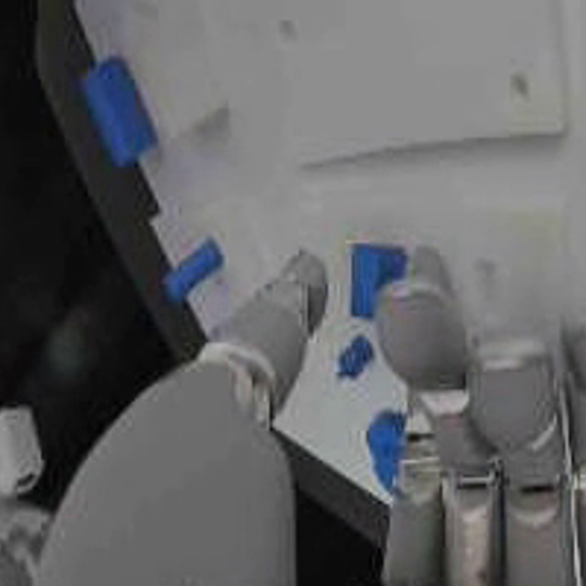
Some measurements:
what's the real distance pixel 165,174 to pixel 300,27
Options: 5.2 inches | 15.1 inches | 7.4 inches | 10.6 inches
7.4 inches
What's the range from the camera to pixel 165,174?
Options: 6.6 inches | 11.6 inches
11.6 inches
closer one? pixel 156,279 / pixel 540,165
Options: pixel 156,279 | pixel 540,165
pixel 540,165
